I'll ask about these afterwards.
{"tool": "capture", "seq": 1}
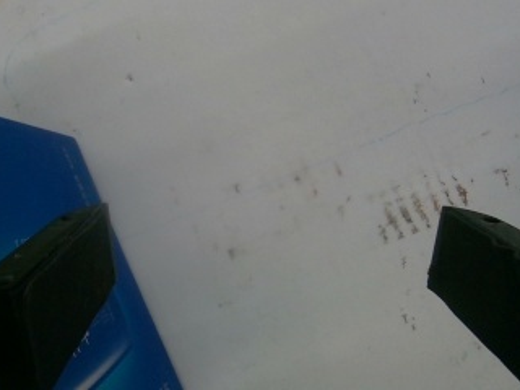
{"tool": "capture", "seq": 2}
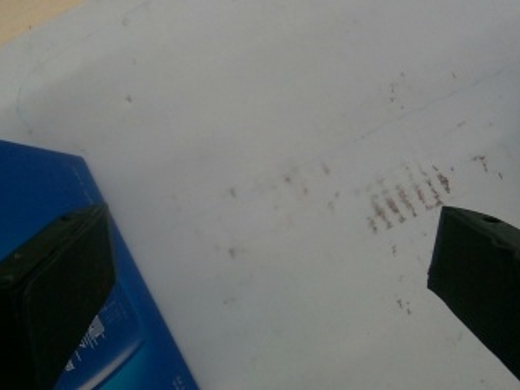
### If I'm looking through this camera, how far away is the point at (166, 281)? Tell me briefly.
Somewhere near 30.0 cm.

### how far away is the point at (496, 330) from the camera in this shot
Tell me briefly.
About 7.9 cm from the camera.

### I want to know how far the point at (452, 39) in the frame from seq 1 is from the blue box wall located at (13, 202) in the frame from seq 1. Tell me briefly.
Somewhere around 31.1 cm.

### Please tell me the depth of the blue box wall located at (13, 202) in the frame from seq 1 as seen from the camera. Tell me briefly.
16.5 cm.

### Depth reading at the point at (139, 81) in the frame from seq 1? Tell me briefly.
Approximately 26.6 cm.

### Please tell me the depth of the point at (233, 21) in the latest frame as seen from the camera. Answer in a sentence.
Its depth is about 29.0 cm.

